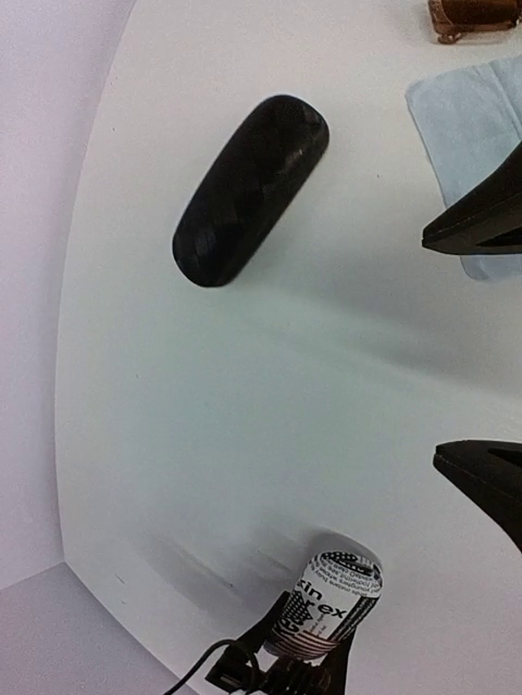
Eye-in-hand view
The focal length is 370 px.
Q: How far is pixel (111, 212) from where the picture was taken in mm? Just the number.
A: 383
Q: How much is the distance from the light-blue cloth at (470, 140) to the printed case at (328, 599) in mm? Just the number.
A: 323
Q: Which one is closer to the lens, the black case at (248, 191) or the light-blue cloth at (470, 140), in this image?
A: light-blue cloth
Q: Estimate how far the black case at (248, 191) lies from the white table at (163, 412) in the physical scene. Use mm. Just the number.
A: 228
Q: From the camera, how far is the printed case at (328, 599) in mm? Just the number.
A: 227
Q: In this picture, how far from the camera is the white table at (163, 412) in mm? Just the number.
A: 363
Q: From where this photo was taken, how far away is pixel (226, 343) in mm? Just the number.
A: 308
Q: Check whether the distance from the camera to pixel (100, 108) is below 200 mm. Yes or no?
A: no
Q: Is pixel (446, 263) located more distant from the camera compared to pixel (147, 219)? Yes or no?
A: no
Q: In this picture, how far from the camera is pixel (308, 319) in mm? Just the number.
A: 263
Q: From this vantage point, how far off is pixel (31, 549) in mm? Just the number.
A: 572
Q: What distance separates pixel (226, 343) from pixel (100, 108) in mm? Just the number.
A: 374
